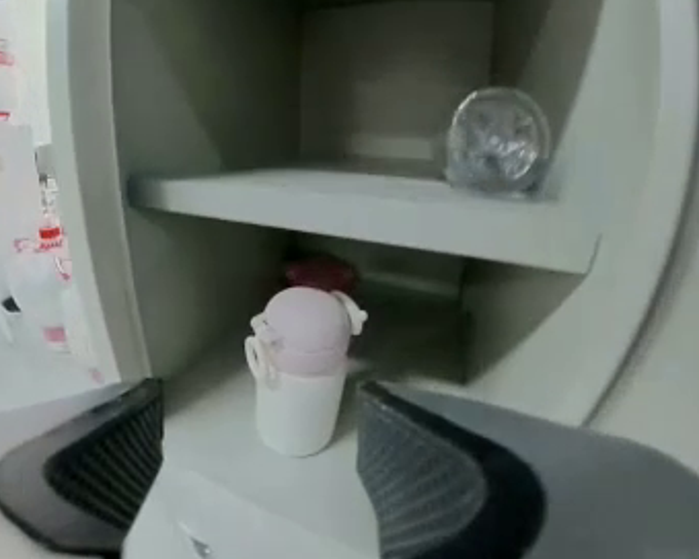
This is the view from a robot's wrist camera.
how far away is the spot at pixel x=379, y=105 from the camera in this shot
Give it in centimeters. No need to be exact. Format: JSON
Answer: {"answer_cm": 43}
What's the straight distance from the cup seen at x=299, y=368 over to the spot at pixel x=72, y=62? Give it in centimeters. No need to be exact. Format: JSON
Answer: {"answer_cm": 24}
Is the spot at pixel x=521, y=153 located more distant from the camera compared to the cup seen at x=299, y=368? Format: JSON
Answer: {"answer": false}
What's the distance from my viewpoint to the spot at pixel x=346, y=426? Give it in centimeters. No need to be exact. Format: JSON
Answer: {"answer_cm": 28}
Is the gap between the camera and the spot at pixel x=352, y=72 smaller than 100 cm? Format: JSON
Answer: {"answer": true}
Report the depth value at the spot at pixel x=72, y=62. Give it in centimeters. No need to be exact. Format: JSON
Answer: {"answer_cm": 10}
